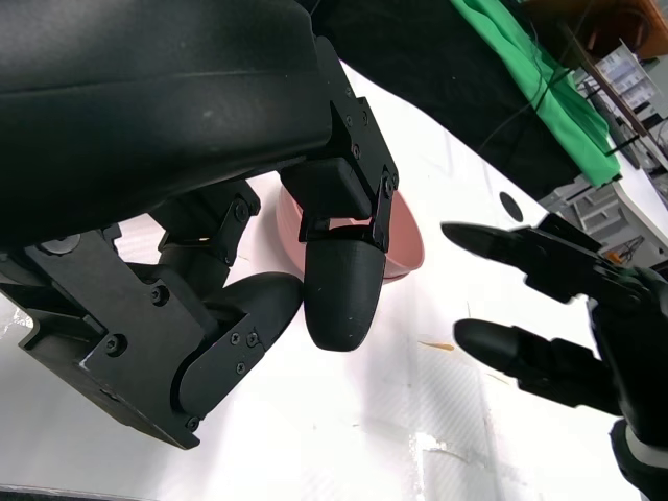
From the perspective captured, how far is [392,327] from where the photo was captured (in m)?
0.346

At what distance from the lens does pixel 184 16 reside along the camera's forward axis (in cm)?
6.4

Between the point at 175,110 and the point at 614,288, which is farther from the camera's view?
the point at 614,288

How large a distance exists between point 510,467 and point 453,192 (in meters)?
0.331

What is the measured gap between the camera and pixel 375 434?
11.11 inches

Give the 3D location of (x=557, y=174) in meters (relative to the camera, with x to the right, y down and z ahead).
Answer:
(0.552, -0.193, 1.042)

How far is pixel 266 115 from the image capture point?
0.249 feet

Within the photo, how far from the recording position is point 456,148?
2.086ft

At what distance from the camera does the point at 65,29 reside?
0.053 metres

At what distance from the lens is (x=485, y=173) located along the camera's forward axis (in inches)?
26.11

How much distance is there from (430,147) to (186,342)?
1.762 feet

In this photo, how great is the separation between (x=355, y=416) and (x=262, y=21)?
25.6 cm

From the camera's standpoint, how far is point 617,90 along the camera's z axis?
942 millimetres

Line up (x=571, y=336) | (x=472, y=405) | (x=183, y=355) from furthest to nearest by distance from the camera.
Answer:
(x=571, y=336) → (x=472, y=405) → (x=183, y=355)

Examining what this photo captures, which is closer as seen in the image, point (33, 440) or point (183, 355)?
point (183, 355)

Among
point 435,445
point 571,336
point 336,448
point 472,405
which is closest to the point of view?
point 336,448

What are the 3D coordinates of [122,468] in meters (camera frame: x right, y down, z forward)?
(-0.099, 0.100, 0.188)

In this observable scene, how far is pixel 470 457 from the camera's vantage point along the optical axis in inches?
12.91

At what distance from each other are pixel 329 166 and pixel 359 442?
0.216 metres

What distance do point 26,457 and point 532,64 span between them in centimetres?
96.7

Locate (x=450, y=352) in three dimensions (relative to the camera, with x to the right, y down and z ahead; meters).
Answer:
(0.101, 0.093, 0.378)

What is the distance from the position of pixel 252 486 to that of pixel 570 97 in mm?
1112

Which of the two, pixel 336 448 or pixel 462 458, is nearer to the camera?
pixel 336 448
